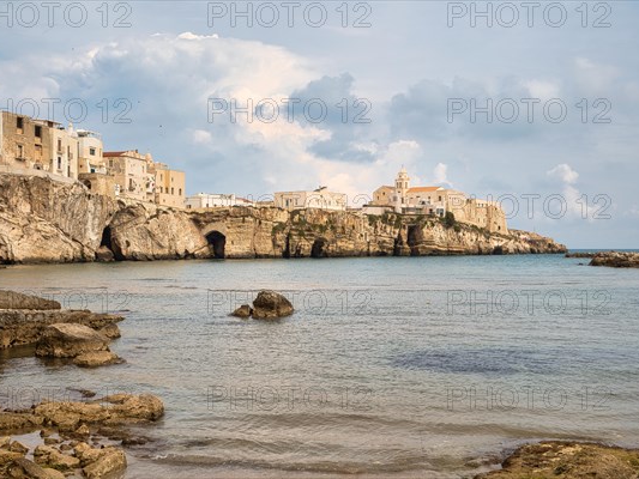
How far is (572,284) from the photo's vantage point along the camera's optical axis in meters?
60.4

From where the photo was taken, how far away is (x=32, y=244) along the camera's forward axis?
7711 centimetres

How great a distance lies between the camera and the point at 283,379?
18.5 metres

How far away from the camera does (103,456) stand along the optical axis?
35.6ft

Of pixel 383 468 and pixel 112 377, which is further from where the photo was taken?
pixel 112 377

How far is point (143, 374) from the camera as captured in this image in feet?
61.8

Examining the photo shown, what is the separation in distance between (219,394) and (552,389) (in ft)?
29.5

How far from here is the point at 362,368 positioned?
2019 centimetres

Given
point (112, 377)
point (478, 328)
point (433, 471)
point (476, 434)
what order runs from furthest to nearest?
point (478, 328)
point (112, 377)
point (476, 434)
point (433, 471)

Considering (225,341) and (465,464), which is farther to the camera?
(225,341)

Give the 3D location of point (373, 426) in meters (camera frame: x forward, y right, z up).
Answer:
(13.79, 1.18, -4.09)

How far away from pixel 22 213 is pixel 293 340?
2353 inches

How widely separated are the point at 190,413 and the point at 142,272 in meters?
57.5

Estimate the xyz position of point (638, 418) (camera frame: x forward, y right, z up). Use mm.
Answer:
(14593, 7385, -4151)

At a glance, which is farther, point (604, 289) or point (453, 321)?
point (604, 289)

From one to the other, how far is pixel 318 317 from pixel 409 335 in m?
7.44

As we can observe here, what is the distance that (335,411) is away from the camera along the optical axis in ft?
49.1

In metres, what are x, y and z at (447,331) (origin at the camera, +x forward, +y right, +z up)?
(28.79, 5.85, -4.18)

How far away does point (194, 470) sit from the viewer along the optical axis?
11.1 m

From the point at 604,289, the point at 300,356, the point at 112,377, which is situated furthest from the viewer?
the point at 604,289

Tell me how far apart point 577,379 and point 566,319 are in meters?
15.8

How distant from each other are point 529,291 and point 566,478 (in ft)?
143

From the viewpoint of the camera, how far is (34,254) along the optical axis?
77364mm
